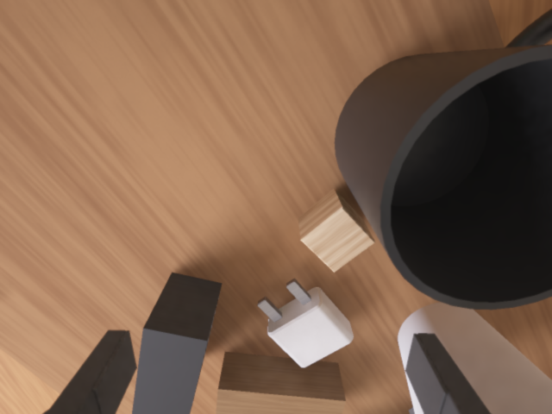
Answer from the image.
Q: What's the left-right and up-down distance between where the gripper is pointing and the cup seen at (480, 360) (mm)? No need to be exact.
A: right 103 mm; down 48 mm
Q: What's the left-right and up-down distance between where the gripper is pointing and the block seen at (278, 386) (mm)? No need to be exact.
A: right 3 mm; down 103 mm
Q: What's the left-right and up-down distance between where the gripper is pointing and pixel (156, 374) (mm)? No need to be exact.
A: left 62 mm; down 64 mm
Q: What's the left-right and up-down distance between where the gripper is pointing and the block seen at (334, 230) (mm)? No need to be exact.
A: right 30 mm; up 11 mm
Q: What's the left-right and up-down distance between where the gripper is pointing and the mug seen at (459, 169) (mm)? No need to be exact.
A: right 97 mm; up 36 mm
Q: Align with the block seen at (175, 346): left or right?
A: left
Q: Is the gripper to the left of the plug seen at (307, 324) in the image? True or false?
A: true
